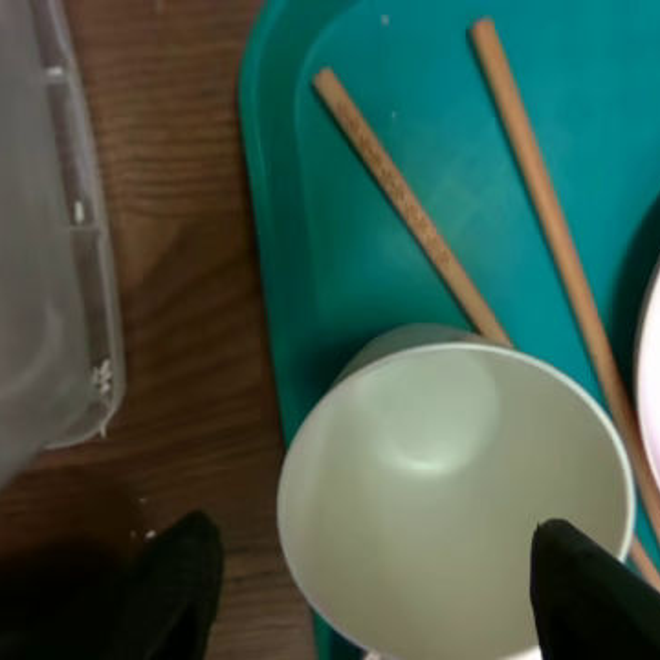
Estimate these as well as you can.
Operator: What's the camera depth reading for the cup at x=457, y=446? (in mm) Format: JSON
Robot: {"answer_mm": 199}
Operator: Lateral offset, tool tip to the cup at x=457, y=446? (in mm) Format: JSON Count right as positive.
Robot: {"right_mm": 26}
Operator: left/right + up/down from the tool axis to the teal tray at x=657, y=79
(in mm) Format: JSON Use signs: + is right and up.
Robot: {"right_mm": 92, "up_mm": 61}
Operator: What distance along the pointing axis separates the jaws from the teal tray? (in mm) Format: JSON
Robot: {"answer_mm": 141}
